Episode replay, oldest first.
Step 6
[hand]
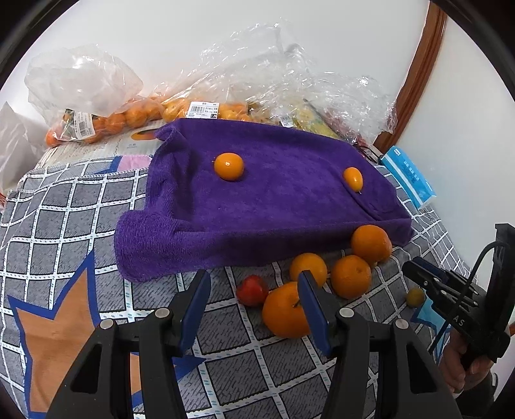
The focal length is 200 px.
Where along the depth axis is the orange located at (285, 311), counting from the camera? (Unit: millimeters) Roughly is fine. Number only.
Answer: 118
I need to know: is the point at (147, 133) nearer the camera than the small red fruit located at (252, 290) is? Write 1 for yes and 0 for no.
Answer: 0
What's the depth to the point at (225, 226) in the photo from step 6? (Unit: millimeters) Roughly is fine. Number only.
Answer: 182
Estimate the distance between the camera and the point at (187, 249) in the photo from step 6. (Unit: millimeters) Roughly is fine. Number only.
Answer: 127
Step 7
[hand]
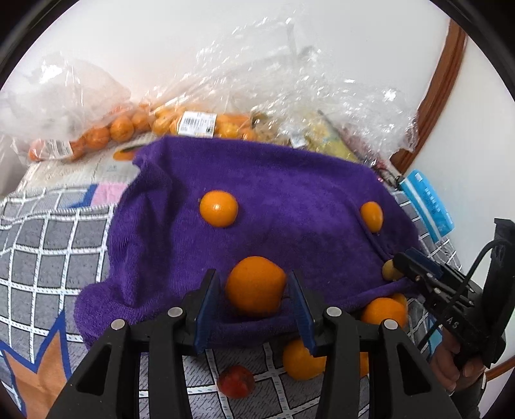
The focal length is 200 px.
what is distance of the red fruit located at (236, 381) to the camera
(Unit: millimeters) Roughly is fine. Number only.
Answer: 91
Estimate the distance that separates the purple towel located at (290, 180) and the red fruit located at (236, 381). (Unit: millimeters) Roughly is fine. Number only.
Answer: 228
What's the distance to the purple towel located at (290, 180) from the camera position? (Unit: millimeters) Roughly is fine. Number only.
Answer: 252
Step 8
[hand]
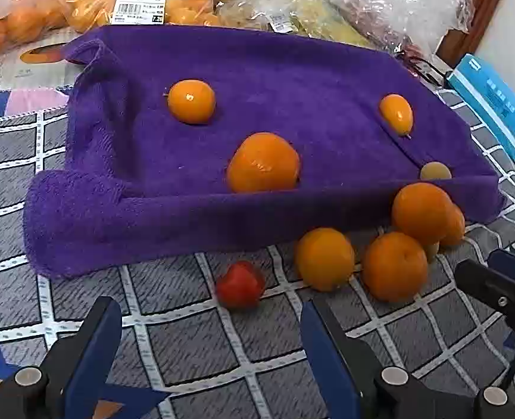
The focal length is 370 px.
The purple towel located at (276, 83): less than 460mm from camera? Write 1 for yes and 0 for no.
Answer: 1
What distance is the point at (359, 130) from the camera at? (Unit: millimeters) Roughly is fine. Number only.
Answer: 314
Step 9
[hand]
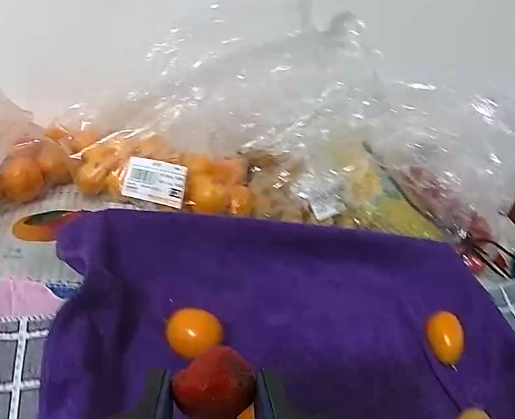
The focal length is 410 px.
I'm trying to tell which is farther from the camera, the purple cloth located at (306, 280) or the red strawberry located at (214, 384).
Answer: purple cloth
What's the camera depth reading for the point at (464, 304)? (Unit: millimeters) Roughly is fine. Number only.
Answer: 333
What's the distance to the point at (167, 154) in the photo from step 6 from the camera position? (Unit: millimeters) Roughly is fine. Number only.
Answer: 176
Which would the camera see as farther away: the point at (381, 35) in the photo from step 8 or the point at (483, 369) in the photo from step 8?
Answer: point at (381, 35) in the photo from step 8
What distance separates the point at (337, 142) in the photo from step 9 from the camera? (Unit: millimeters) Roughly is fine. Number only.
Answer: 397
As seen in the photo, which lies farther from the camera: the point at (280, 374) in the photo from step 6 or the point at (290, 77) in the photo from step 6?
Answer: point at (290, 77) in the photo from step 6
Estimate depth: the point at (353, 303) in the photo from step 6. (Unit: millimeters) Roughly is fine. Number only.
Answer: 165
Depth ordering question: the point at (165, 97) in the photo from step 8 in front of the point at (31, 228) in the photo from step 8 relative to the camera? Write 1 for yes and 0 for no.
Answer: 0
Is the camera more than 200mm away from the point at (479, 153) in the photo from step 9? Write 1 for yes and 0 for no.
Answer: 1
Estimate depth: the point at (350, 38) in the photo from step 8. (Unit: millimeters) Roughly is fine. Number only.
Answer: 406
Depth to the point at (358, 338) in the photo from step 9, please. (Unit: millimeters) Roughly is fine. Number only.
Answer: 288
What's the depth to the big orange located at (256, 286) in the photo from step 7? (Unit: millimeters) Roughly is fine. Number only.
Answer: 116
